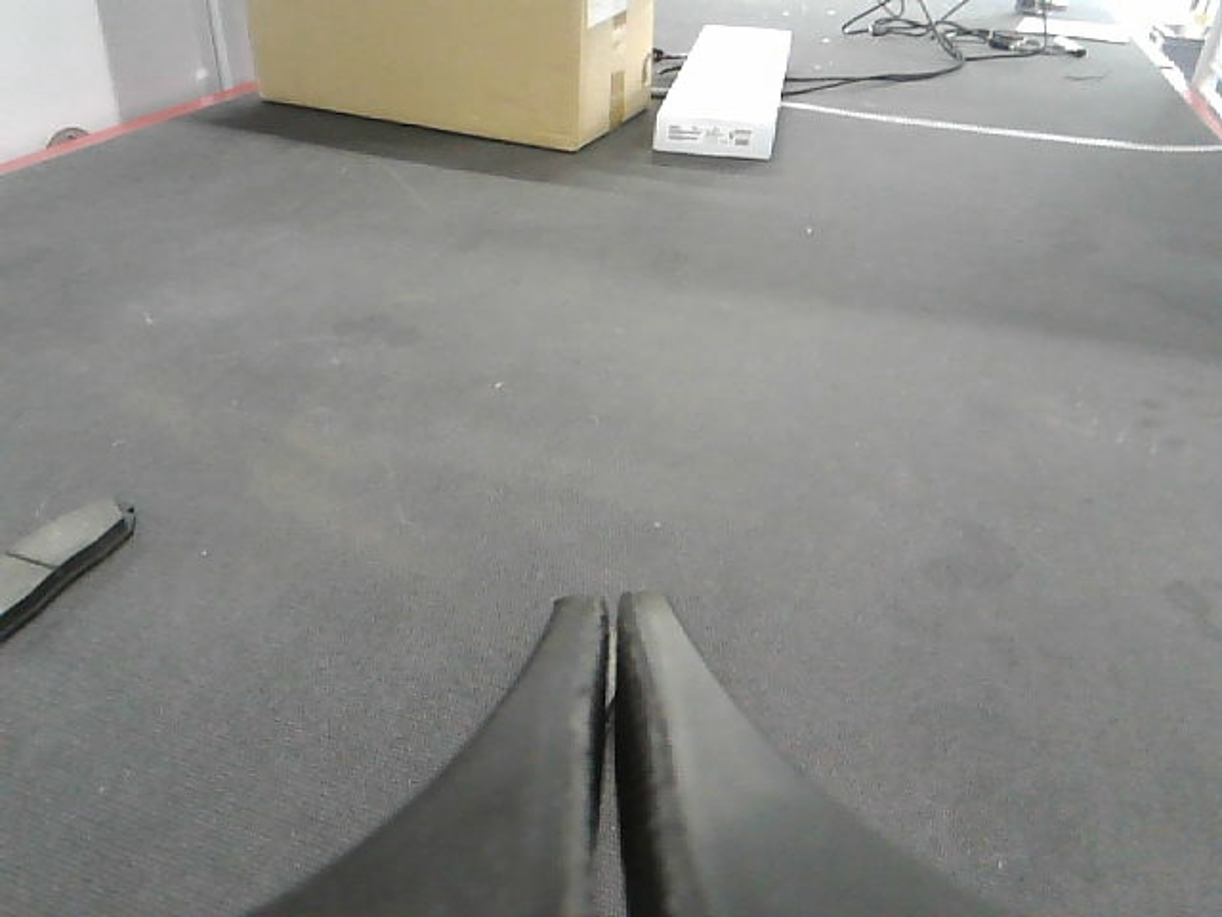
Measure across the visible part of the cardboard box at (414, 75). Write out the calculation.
True size ≈ 50.3 cm
Edge pixels: (258, 75), (650, 75)
Size in the image = 650 − 258 = 392 px
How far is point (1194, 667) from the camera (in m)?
0.451
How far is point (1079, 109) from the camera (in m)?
1.385
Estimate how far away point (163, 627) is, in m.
0.447
